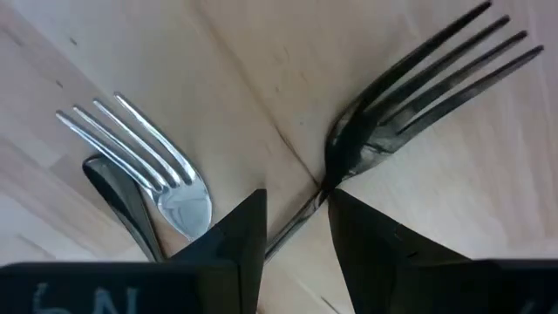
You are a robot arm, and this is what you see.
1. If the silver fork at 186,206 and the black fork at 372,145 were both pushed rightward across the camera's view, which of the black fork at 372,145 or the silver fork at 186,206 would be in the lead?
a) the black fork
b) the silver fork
a
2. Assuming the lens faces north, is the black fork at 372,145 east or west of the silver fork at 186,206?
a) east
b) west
a
